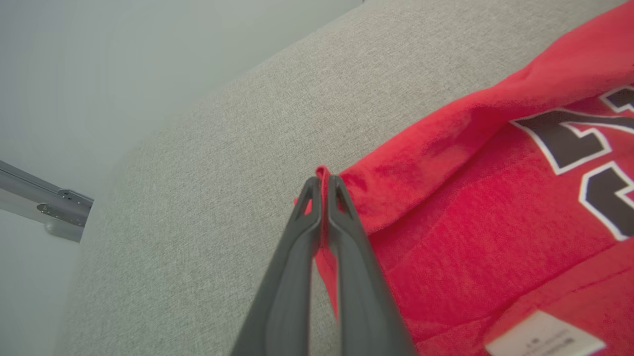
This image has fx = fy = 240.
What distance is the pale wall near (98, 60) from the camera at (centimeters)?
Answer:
48.7 cm
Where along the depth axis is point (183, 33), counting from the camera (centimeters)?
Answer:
51.1 cm
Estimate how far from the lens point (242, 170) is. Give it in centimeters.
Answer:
21.3 cm
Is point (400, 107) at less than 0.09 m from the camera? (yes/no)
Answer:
no
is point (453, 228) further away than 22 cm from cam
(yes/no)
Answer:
no
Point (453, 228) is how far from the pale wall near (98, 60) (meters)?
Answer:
0.698 m
